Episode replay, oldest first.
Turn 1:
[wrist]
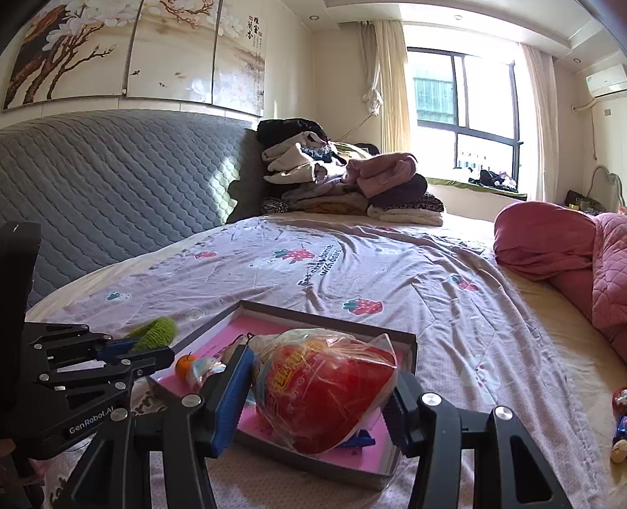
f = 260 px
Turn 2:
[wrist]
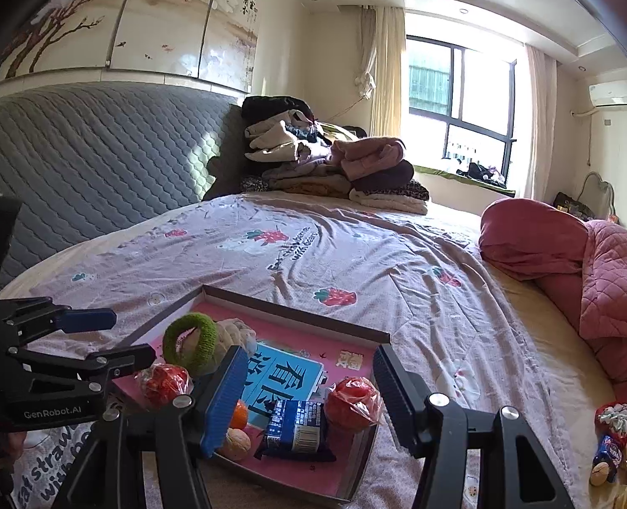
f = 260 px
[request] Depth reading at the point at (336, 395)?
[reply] Roughly 18.1 cm.
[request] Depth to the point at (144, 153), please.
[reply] Roughly 78.0 cm.
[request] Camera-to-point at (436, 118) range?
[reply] Roughly 274.1 cm.
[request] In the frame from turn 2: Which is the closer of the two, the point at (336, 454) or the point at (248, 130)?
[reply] The point at (336, 454).
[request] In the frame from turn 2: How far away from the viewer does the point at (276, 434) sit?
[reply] Roughly 17.4 cm.
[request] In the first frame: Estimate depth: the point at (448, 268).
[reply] Roughly 59.5 cm.
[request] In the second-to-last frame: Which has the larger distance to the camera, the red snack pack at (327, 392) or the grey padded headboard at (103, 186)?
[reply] The grey padded headboard.
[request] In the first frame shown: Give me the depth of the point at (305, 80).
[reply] Roughly 236.2 cm.
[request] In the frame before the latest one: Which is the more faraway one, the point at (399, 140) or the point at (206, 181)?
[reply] The point at (399, 140).
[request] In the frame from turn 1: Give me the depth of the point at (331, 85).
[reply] Roughly 249.3 cm.
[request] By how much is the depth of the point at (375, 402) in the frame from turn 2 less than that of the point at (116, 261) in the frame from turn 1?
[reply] 50.5 cm.
